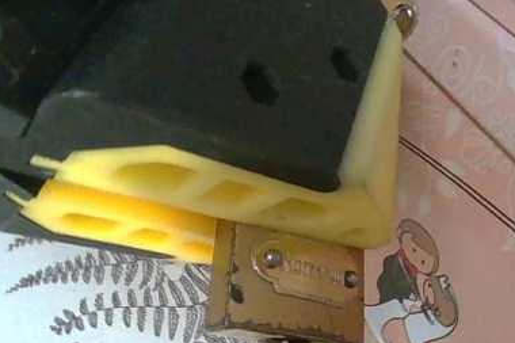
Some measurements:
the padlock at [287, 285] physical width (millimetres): 17
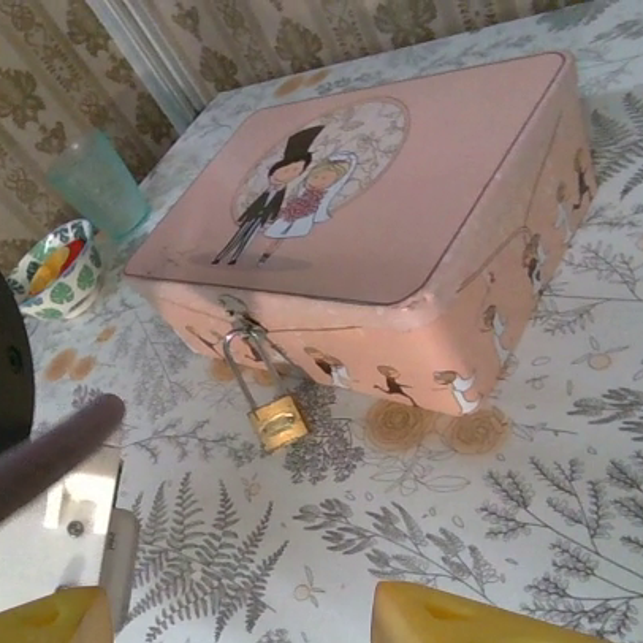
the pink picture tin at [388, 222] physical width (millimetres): 266
